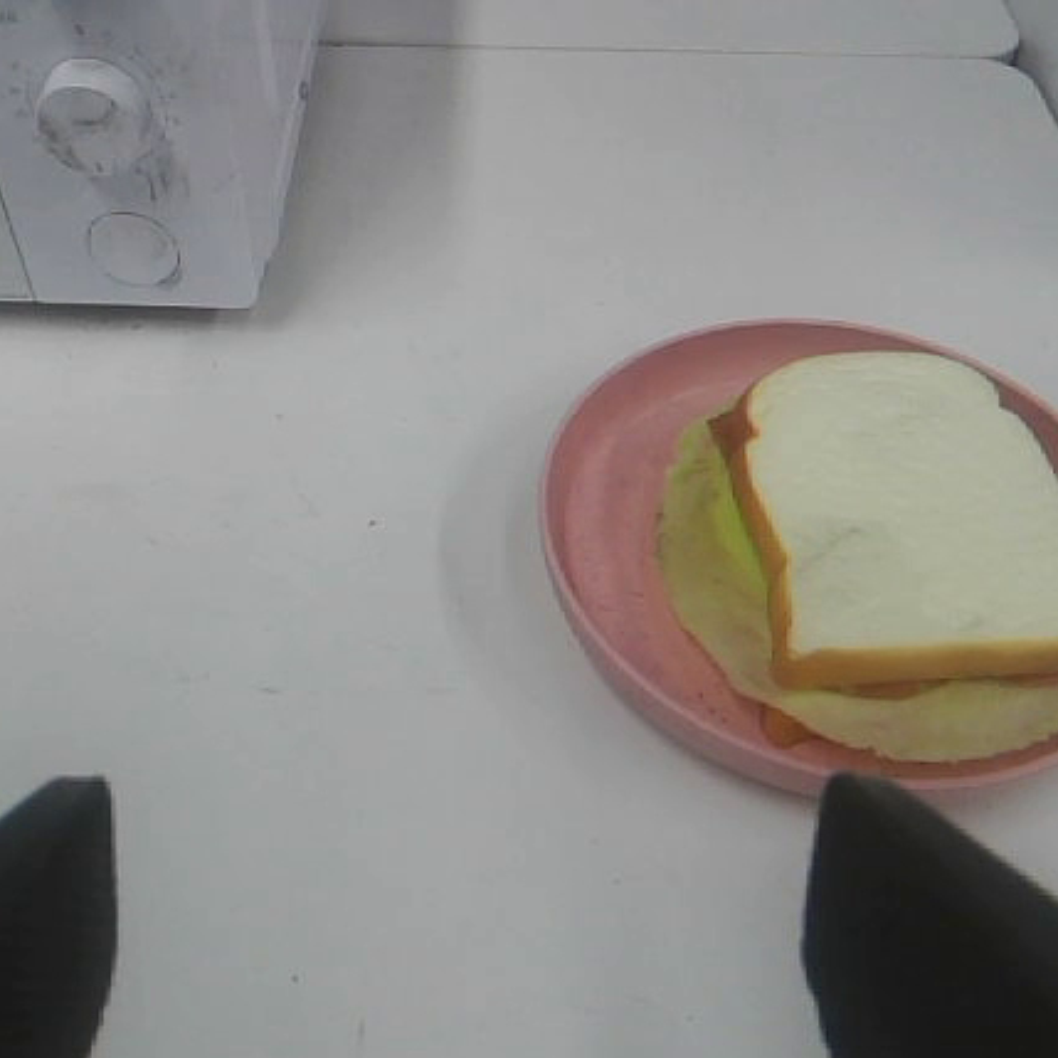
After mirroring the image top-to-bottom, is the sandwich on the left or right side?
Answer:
right
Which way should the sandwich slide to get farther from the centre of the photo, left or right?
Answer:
right
